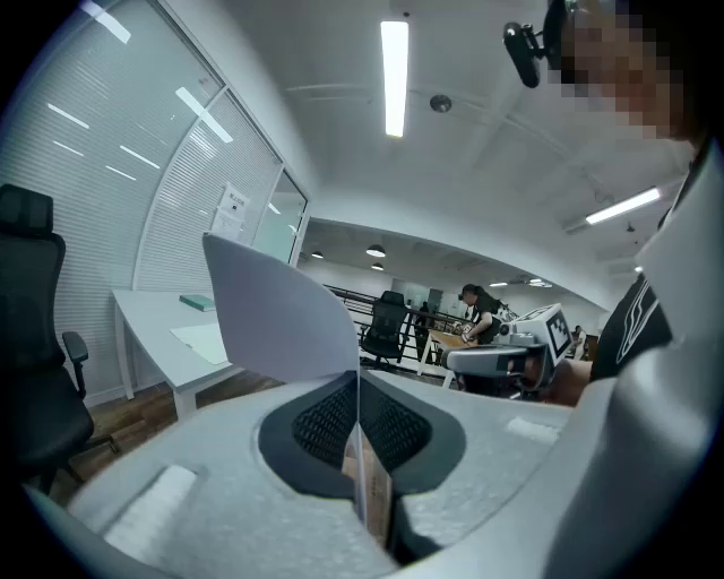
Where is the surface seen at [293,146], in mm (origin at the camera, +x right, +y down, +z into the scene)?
(-902, -1907, 1819)

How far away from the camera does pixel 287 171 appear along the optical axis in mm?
1898

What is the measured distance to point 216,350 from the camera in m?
0.513

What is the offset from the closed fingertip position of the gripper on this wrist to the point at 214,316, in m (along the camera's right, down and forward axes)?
(-0.860, 0.110, 0.701)

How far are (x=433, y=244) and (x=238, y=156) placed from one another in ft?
9.514

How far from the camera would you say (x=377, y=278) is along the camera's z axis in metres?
5.412

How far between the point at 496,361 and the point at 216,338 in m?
0.896

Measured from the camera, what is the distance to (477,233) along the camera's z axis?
2.541 metres

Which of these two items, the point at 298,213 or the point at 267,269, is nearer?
the point at 267,269

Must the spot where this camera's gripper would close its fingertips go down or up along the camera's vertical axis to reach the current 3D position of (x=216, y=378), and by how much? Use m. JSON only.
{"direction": "down", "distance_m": 0.234}

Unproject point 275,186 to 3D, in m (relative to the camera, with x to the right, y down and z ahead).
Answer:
(-1.037, -1.245, 1.774)

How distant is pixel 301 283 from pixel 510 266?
3620 millimetres

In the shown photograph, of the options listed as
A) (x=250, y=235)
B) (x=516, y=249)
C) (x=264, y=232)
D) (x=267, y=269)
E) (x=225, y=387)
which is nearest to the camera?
(x=267, y=269)

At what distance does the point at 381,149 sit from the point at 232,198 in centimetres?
271.7

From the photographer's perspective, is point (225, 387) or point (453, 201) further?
point (453, 201)

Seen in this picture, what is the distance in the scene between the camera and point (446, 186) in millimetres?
2625

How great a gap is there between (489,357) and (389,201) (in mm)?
3040

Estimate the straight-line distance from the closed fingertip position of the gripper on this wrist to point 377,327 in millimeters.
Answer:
2450

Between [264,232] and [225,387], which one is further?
[264,232]

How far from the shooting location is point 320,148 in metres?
2.475

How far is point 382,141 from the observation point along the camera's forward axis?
8.058 ft

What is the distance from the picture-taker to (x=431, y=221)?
8.660ft

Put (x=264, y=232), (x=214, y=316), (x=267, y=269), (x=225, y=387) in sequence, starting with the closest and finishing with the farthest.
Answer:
(x=267, y=269), (x=214, y=316), (x=225, y=387), (x=264, y=232)

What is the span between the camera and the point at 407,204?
2.697 m

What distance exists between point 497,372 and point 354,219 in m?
2.926

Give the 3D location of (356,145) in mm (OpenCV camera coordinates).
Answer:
(-71, -2627, 2600)

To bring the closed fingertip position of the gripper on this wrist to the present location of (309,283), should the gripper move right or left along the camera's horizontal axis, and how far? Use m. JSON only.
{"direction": "left", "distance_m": 0.043}
